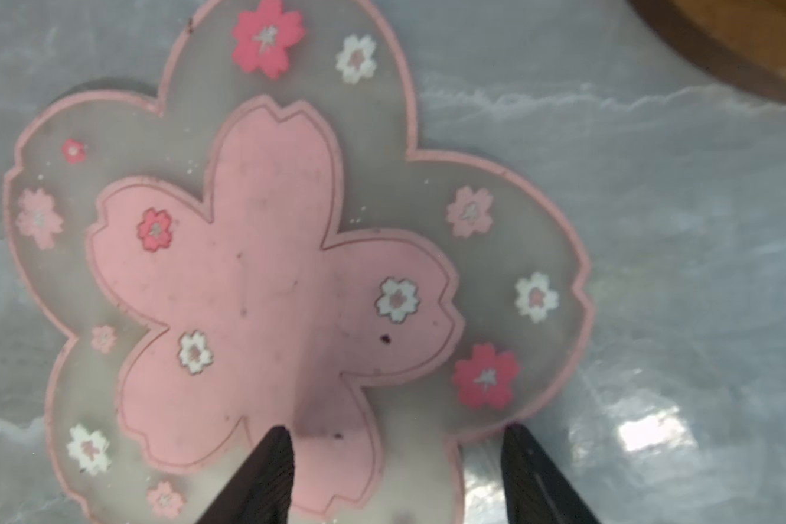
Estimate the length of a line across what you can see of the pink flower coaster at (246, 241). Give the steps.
Physical size ~ 14.3 cm
Opposite edges: (79, 94), (462, 516)
Apparent size = sqrt((462 - 79)**2 + (516 - 94)**2) = 570 px
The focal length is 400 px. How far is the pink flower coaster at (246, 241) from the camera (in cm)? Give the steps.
Distance = focal length * physical size / apparent size = 400 * 14.3 / 570 = 10.0 cm
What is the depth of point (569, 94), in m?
0.088
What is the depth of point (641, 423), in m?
0.091
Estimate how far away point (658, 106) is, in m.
0.085
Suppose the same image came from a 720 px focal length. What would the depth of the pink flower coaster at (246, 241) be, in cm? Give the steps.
Distance = focal length * physical size / apparent size = 720 * 14.3 / 570 = 18.1 cm
